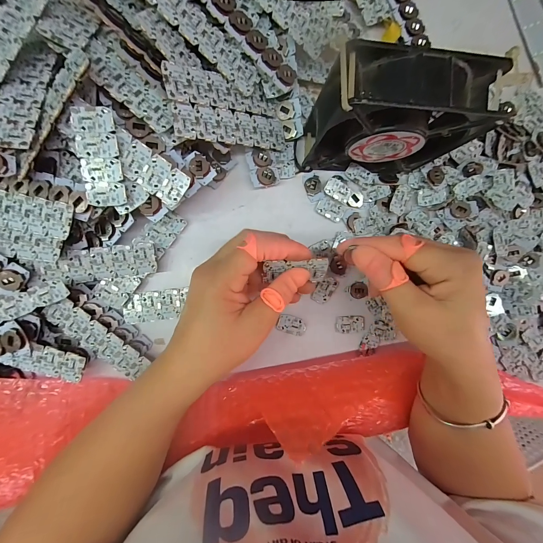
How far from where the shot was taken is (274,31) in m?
0.244

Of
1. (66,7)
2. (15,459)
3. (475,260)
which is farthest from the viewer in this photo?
(15,459)

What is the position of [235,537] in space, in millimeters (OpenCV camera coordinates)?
(-21, 157, 156)

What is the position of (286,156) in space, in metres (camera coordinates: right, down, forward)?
(0.016, -0.120, 0.274)

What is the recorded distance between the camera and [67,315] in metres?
0.236

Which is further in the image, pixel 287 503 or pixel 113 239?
pixel 113 239

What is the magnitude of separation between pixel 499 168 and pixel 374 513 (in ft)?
1.135

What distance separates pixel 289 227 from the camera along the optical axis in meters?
0.280

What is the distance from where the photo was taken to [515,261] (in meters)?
0.287

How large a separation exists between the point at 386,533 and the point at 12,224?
0.355m

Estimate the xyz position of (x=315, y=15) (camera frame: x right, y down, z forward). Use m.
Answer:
(0.043, -0.248, 0.254)

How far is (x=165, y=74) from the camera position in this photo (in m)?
0.205

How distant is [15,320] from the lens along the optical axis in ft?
0.729

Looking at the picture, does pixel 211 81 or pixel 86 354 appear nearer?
pixel 211 81

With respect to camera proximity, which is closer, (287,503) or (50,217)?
(287,503)

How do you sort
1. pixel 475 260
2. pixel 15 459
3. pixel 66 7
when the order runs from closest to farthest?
pixel 475 260 < pixel 66 7 < pixel 15 459

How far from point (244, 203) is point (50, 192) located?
16.5 cm

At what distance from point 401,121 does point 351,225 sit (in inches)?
4.20

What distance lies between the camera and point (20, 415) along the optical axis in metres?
0.234

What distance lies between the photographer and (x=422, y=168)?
0.929ft

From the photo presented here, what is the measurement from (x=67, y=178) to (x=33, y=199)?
0.098 feet

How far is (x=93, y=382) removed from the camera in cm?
25.0

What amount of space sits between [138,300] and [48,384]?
10.5 cm
